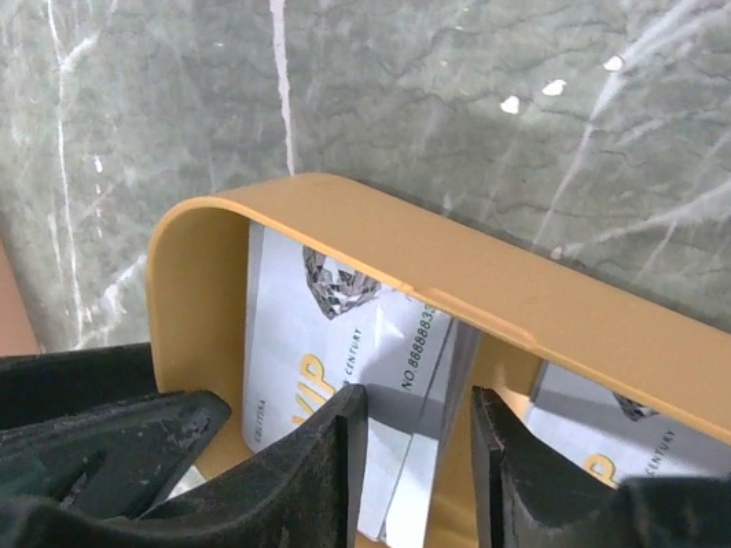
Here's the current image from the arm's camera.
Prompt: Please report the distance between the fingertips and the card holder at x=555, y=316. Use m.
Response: 0.050 metres

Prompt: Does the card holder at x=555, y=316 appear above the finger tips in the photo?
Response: yes

